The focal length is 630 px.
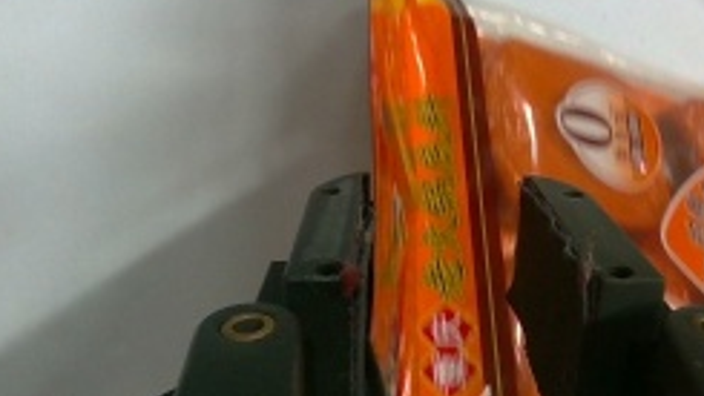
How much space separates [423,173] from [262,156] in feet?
0.138

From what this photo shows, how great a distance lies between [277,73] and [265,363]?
0.411ft

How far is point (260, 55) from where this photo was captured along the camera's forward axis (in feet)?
0.590

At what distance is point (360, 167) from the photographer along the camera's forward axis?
0.573ft

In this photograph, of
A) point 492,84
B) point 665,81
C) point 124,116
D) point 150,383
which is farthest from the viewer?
point 665,81

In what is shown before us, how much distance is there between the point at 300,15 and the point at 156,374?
0.113m

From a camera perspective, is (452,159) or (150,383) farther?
(452,159)

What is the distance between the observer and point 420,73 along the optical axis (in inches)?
7.00

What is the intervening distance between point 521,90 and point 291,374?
141mm

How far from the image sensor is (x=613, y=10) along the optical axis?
0.253 meters

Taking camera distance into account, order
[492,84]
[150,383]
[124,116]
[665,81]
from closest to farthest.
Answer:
[150,383], [124,116], [492,84], [665,81]

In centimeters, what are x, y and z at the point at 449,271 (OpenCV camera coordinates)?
(2.2, 1.7, 14.1)

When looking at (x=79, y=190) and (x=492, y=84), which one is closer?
(x=79, y=190)

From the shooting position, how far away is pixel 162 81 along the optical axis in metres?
0.165

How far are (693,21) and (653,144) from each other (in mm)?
119

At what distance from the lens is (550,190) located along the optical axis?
0.096 meters

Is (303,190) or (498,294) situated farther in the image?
(303,190)

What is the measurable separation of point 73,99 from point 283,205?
5.7 cm

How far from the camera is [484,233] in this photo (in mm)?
155

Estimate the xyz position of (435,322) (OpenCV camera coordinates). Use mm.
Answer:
(17, 26, 128)

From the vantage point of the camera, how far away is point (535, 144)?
175mm

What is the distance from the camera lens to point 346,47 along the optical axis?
192 millimetres

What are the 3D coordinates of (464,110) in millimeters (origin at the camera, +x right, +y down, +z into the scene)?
(32, -25, 175)
